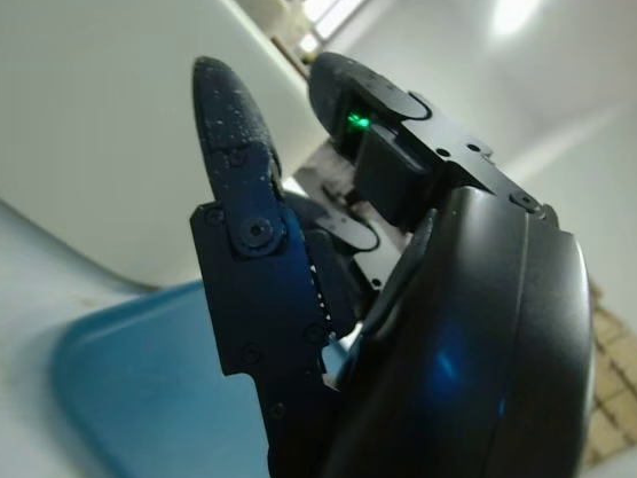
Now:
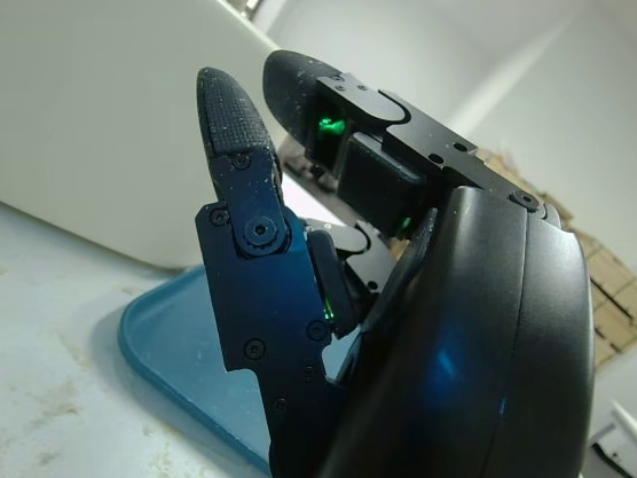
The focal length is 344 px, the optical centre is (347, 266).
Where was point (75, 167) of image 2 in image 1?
[59, 164]
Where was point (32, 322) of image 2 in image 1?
out of view
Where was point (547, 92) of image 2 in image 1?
[594, 163]
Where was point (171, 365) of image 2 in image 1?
[103, 399]
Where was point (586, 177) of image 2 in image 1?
[622, 255]
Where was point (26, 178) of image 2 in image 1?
[9, 166]
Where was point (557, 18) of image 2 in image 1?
[615, 94]
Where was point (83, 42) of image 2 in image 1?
[87, 39]
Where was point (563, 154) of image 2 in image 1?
[601, 227]
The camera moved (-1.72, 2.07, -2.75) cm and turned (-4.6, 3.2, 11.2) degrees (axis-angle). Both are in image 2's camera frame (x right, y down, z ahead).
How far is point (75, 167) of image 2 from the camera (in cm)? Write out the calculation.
Match in image 1: (59, 164)
Lens distortion: small
Corrected for the turn = (59, 164) rotated by (4.6, -3.2, -11.2) degrees = (-1, 192)
Parallax in x = -1 - 75 = -76 px
Pixels from centre = -1 - 347 = -348 px
Depth = (focal length · move right - pixels from centre · move ahead) / parallax = (344 · (-1.72) - (-348) · (-2.75)) / (-76) = (-591.68 - 957) / (-76) = -1548.68 / (-76) = 20.4 cm
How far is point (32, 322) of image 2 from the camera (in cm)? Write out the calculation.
Match in image 1: out of view, so can't triangulate
Depth ≈ 17.3 cm
